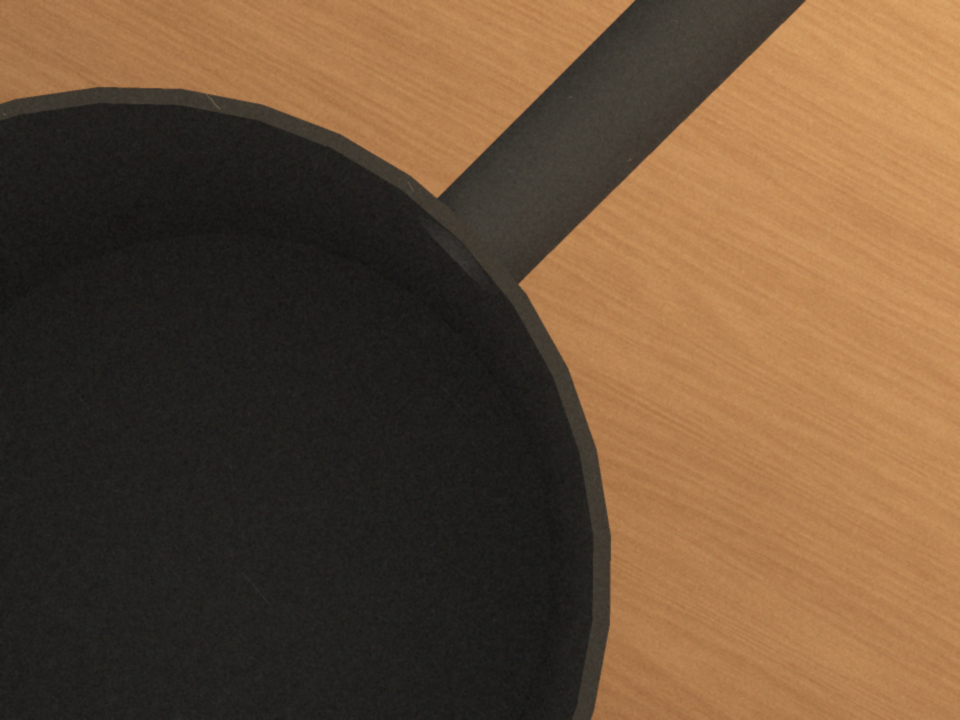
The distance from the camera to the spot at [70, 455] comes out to 33.2 cm.
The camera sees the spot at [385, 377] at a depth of 33.5 cm.
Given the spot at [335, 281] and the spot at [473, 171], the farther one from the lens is the spot at [335, 281].
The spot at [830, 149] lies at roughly 34.7 cm from the camera.
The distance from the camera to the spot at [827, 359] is 34.0 cm.
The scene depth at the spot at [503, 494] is 33.1 cm.
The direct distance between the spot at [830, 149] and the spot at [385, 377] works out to 12.3 cm.
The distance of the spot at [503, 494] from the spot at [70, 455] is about 10.3 cm.
